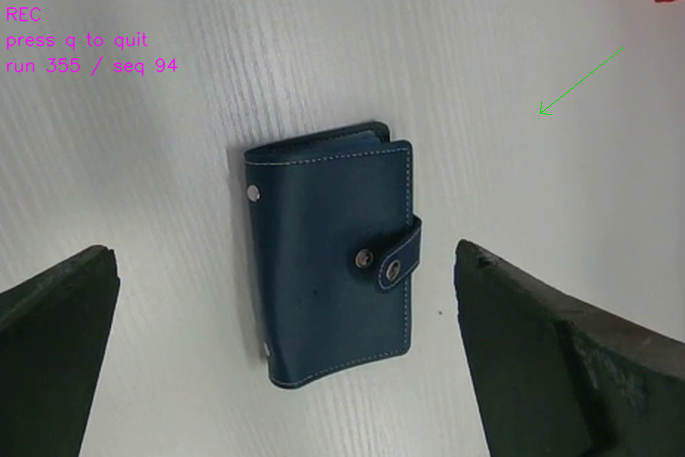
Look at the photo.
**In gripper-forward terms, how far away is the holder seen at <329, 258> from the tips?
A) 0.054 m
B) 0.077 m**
A)

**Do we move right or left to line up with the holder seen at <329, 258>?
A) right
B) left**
A)

